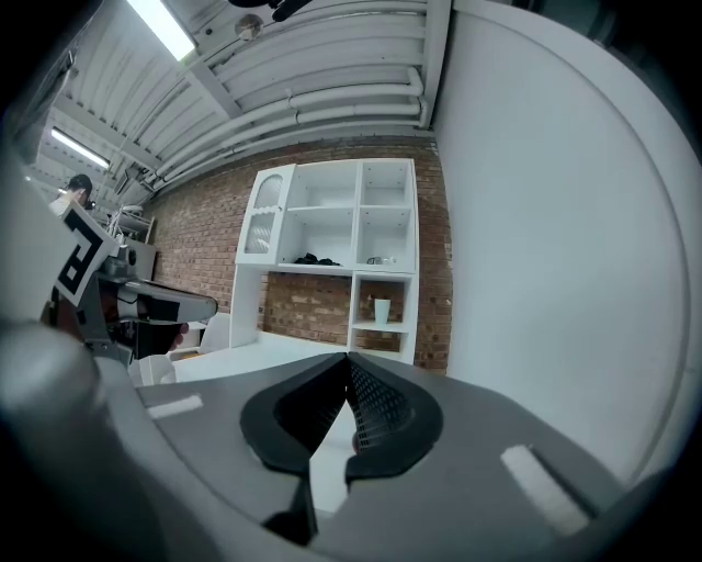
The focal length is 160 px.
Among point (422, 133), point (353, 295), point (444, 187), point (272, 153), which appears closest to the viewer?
point (353, 295)

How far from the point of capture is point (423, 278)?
1006mm

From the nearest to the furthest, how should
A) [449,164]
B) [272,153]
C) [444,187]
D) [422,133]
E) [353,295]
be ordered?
1. [353,295]
2. [449,164]
3. [444,187]
4. [422,133]
5. [272,153]

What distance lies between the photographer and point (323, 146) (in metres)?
1.31

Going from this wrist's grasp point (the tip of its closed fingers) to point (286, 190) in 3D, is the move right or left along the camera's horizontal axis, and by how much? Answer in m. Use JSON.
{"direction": "left", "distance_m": 0.352}

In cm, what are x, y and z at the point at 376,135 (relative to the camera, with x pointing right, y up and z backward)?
(26.5, 127.0, -124.8)

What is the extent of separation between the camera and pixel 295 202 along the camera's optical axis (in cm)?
97.1

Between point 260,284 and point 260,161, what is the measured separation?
1324 millimetres

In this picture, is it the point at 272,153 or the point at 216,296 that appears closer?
the point at 216,296

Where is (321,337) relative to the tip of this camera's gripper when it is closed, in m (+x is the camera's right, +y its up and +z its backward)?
(-0.167, -0.373, -0.947)

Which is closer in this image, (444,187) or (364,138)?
(444,187)

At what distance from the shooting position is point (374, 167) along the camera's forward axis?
2.869ft

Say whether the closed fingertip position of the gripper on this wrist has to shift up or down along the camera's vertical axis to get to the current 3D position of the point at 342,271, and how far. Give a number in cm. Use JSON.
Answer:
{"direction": "up", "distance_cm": 6.4}

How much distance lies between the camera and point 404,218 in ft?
2.85

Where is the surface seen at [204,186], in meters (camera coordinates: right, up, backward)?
(-1.807, 1.106, -1.545)

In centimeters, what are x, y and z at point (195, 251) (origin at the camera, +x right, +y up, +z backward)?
(-161.9, 23.2, -138.4)

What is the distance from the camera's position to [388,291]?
1025mm

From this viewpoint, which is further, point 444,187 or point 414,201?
point 444,187

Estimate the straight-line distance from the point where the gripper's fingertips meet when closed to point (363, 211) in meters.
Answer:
0.83

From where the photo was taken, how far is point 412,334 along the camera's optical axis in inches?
26.48

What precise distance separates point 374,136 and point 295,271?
4.569ft

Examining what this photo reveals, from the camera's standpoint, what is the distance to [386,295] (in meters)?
1.02

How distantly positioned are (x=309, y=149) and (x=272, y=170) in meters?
0.65

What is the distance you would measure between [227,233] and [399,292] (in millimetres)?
1570

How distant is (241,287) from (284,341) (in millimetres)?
445

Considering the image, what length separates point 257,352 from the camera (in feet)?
2.77

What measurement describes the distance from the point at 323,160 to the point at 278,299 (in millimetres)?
1220
